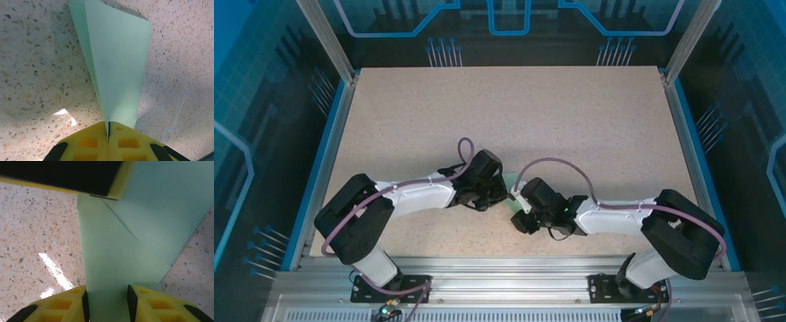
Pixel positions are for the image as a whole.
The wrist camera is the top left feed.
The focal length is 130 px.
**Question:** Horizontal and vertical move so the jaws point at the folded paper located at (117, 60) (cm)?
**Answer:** 0.7 cm right; 3.5 cm up

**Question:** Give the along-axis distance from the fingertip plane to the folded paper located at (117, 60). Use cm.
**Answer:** Approximately 4.7 cm

